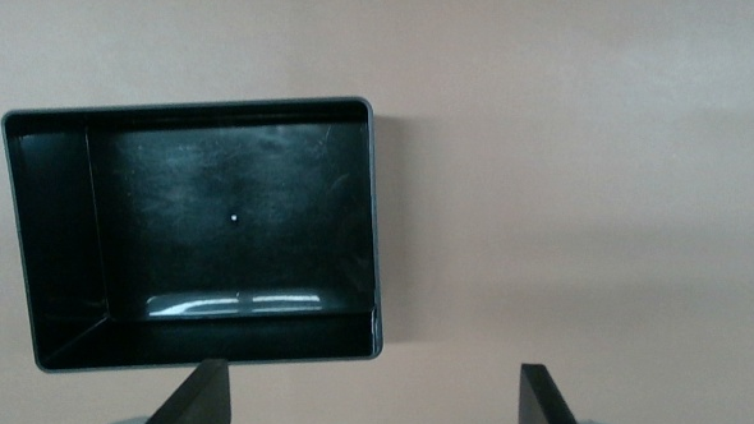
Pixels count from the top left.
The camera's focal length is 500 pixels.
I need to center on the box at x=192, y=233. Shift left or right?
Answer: Left
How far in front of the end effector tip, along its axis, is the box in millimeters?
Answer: 369 mm
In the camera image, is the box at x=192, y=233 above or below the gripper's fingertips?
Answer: Above
